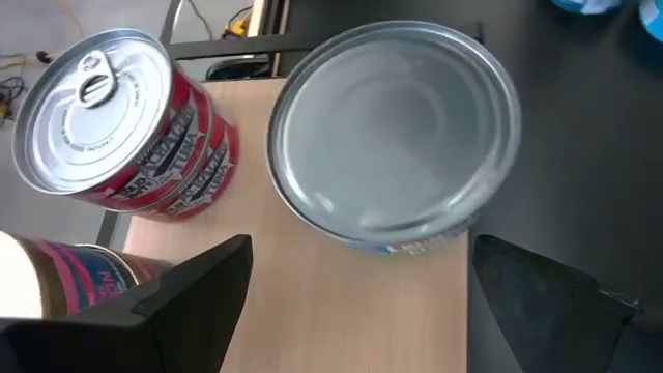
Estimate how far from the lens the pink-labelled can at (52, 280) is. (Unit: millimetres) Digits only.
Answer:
109
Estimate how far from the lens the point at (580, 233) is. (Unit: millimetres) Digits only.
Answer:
275
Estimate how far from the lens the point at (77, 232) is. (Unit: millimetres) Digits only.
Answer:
1441
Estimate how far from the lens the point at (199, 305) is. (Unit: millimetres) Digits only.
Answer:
73
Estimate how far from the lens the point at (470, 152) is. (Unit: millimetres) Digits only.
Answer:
105
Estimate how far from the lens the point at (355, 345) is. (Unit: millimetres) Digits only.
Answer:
155
